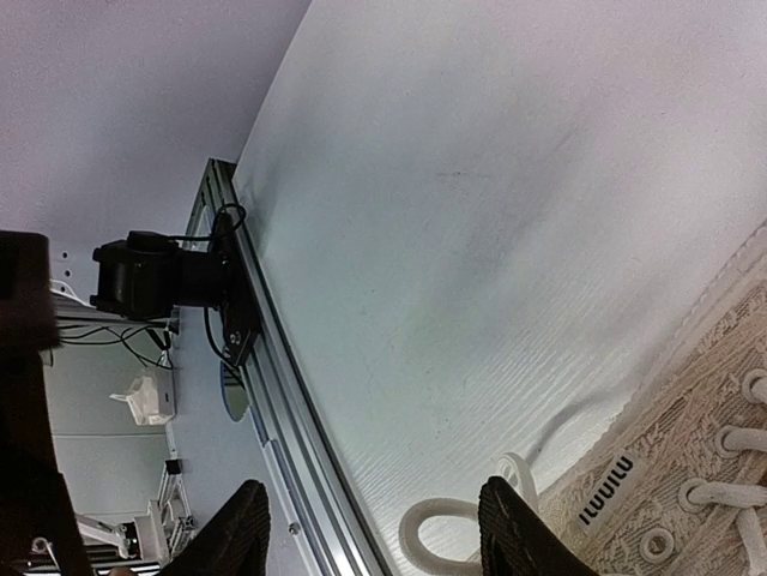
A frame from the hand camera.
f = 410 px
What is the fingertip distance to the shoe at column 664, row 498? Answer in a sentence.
I'd put it at 0.073 m.
